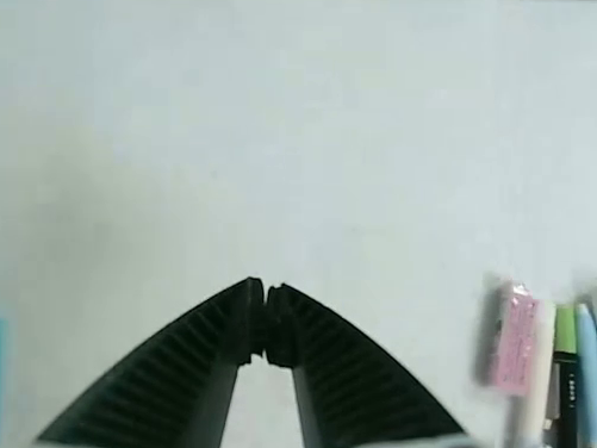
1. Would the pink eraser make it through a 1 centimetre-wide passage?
No
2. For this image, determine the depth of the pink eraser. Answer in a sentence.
The pink eraser has a depth from the camera of 29.6 centimetres.
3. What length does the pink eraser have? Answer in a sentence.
Lengthwise, the pink eraser comes in at around 6.2 centimetres.
